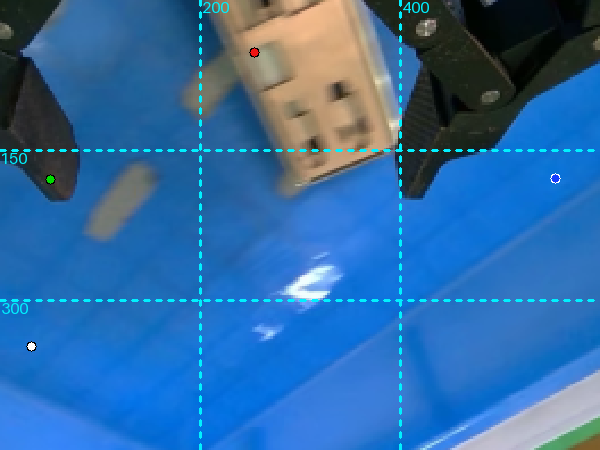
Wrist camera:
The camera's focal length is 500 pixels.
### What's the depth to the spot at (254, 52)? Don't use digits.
eight inches

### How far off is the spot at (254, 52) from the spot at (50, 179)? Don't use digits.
four inches

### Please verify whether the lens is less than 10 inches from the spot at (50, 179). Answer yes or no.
yes

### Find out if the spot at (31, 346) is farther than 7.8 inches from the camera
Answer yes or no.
yes

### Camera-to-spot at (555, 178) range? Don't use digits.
ten inches

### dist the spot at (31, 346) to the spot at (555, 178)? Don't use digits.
twelve inches

